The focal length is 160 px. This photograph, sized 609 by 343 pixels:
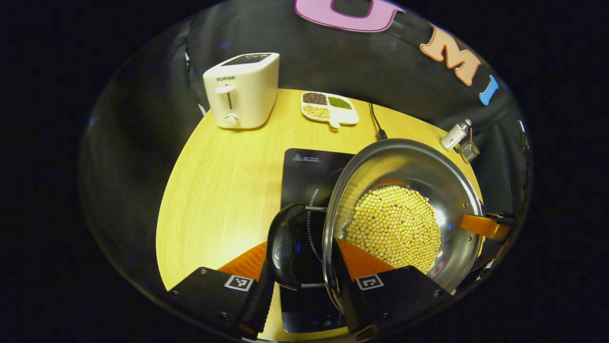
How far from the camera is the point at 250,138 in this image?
0.972 ft

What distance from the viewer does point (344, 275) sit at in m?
0.071

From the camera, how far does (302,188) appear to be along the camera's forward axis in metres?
0.205

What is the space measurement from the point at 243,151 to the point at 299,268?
0.813 feet

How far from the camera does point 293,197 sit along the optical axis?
0.198 meters

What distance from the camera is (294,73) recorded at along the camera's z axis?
0.344 meters

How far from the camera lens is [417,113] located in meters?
0.438

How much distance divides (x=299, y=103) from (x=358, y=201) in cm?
33.8

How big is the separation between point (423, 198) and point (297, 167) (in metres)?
0.218

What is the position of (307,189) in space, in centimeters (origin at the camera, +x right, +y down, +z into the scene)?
(0.4, 2.2, 20.5)

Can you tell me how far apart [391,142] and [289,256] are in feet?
0.561

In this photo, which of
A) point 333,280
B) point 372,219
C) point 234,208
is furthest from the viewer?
point 234,208

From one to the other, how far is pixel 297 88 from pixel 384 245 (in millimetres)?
488

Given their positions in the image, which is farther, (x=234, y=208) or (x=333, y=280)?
(x=234, y=208)

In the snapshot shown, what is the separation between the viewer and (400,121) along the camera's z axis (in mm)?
425

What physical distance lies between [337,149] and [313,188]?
0.145 m

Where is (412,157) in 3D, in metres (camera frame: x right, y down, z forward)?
(0.149, -0.027, 0.170)

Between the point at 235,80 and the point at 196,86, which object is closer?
the point at 235,80

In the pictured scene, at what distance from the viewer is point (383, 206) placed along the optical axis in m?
0.184

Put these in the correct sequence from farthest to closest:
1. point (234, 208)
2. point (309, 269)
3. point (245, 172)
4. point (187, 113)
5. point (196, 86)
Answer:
1. point (187, 113)
2. point (196, 86)
3. point (245, 172)
4. point (234, 208)
5. point (309, 269)

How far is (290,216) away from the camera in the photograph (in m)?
0.119

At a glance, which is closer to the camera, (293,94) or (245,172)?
(245,172)

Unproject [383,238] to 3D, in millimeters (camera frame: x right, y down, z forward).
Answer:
(101, 92, 160)
